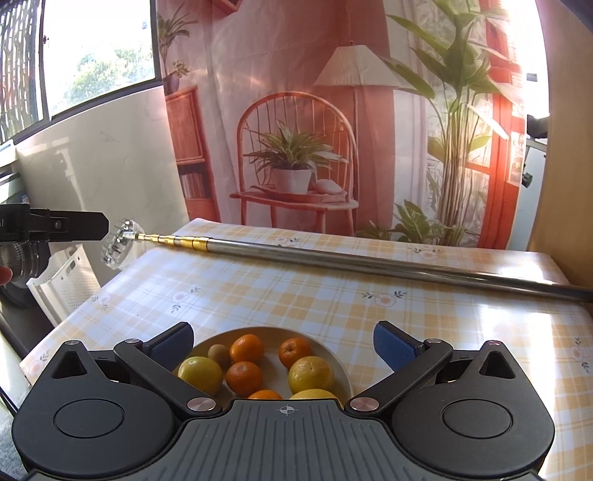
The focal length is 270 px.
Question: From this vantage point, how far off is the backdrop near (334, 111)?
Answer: 27.6 inches

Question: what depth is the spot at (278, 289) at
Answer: 17.1 inches

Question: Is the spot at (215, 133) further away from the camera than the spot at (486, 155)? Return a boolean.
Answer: true

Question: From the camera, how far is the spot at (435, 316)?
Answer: 13.3 inches

